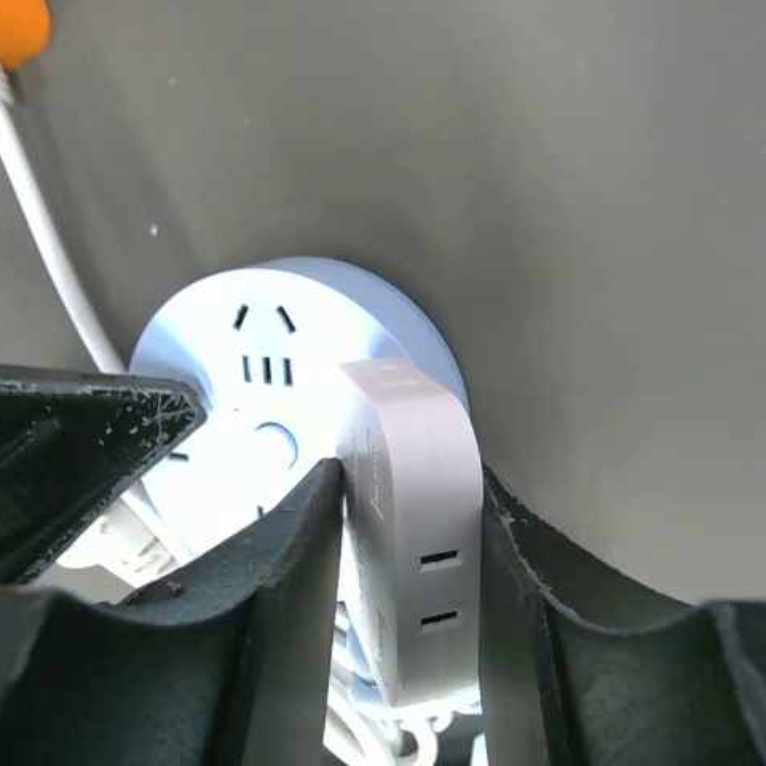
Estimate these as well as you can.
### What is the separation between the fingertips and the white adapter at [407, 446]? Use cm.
Measured from the fingertips, the white adapter at [407, 446] is 4.1 centimeters away.

